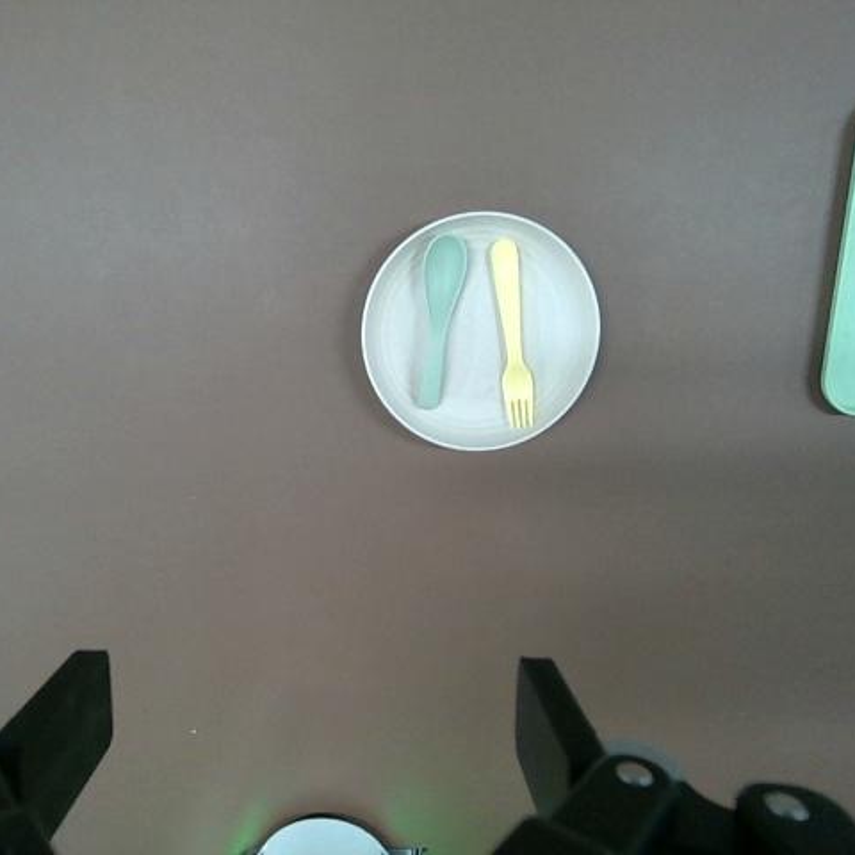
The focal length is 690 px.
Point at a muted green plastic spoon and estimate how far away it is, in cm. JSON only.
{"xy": [446, 259], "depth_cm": 56.9}
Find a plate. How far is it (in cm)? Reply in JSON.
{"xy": [560, 301], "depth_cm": 58.8}
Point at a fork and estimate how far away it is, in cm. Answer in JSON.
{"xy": [504, 253], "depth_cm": 57.4}
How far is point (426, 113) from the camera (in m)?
0.562
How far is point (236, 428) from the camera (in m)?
0.620
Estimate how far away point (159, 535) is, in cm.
64.2
